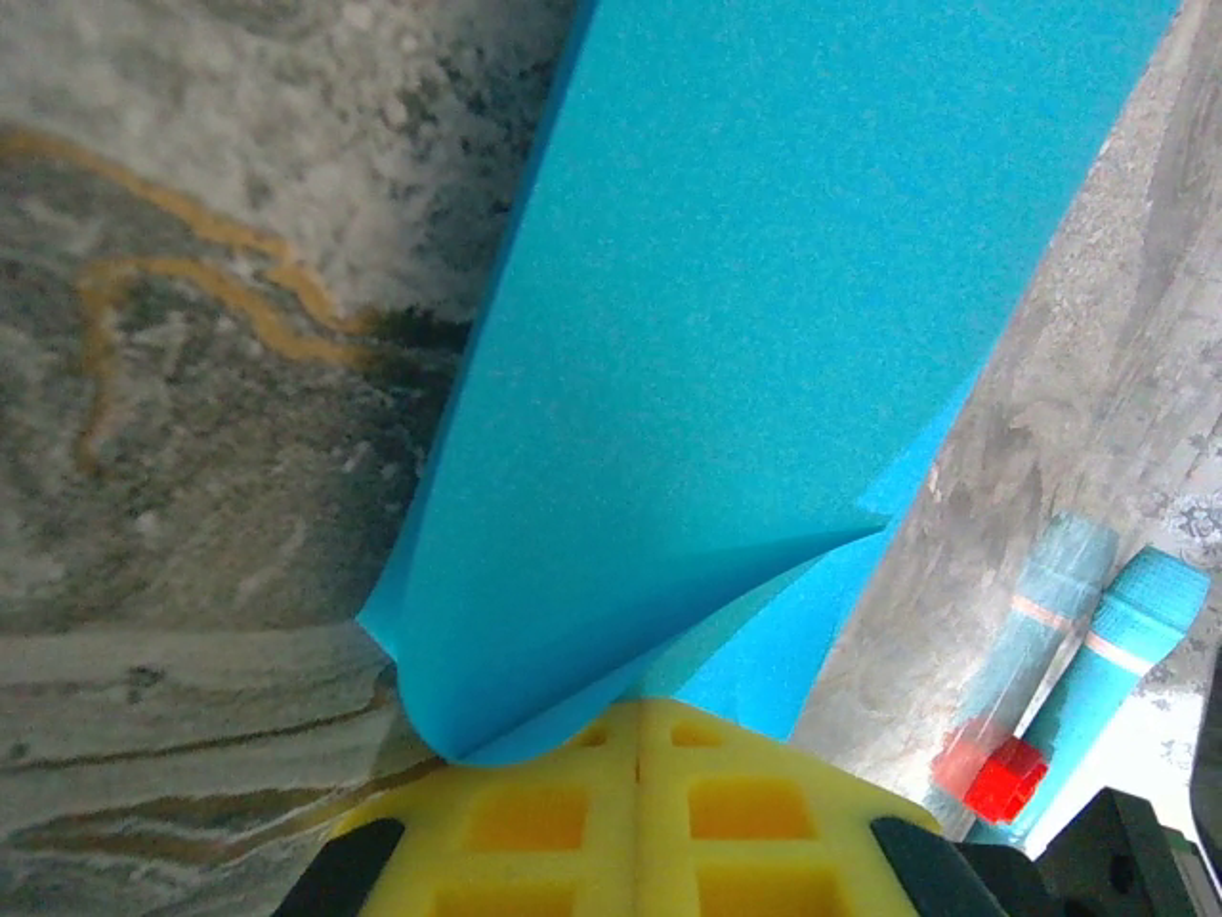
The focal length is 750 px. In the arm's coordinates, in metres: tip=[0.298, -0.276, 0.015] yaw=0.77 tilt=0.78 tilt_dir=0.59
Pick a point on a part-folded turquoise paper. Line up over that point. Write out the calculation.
Part-folded turquoise paper: pixel (791, 205)
Where the gripper would land: (620, 732)
Error right in the picture ≈ 0.020 m
Error up in the picture ≈ 0.061 m
Picture right, in the arm's axes = (cos(yaw), sin(yaw)) = (cos(0.77), sin(0.77)) = (0.718, 0.696)
Picture up, in the arm's axes = (-sin(yaw), cos(yaw)) = (-0.696, 0.718)
Move = error right * picture right + error up * picture up = 0.020 * (0.718, 0.696) + 0.061 * (-0.696, 0.718) = (-0.028, 0.058) m
New position = tip + move = (0.298, -0.276) + (-0.028, 0.058) = (0.270, -0.218) m
Distance to move = sqrt((-0.028)^2 + 0.058^2) = 0.064 m
Lined up already (within 0.02 m)? 0.064 >= 0.02, so no
